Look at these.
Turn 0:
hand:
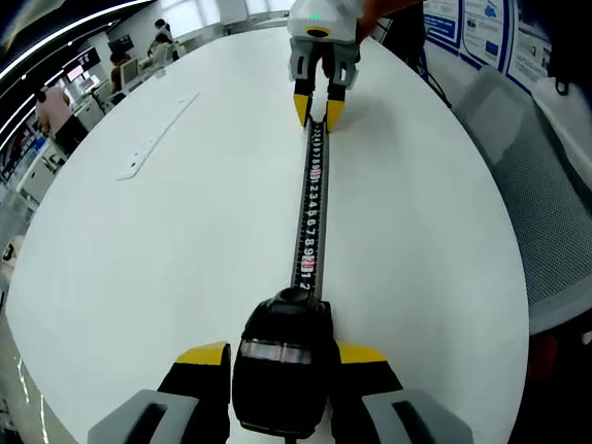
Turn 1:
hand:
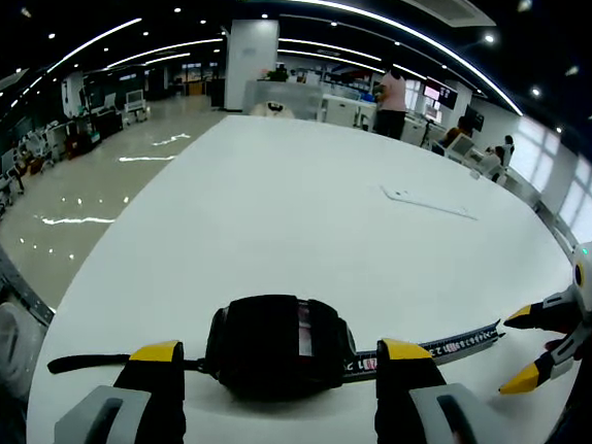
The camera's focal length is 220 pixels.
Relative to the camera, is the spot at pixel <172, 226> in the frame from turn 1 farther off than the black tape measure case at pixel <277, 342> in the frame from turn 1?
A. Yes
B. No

A. Yes

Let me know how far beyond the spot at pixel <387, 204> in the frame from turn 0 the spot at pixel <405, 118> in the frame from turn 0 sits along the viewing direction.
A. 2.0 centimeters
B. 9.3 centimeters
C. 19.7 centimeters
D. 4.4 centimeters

B. 9.3 centimeters

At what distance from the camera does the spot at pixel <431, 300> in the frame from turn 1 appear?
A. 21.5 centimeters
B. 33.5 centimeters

A. 21.5 centimeters

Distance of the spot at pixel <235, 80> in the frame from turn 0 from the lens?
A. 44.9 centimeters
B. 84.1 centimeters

A. 44.9 centimeters

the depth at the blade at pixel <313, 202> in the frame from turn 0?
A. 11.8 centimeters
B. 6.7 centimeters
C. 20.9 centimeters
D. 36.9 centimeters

C. 20.9 centimeters

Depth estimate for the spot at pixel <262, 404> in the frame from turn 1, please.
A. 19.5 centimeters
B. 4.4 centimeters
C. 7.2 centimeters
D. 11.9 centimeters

D. 11.9 centimeters

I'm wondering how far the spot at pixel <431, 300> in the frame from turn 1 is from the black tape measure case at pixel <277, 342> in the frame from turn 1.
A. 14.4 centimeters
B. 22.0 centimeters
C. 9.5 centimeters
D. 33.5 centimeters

B. 22.0 centimeters

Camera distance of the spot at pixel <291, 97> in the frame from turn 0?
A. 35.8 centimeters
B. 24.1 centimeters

A. 35.8 centimeters

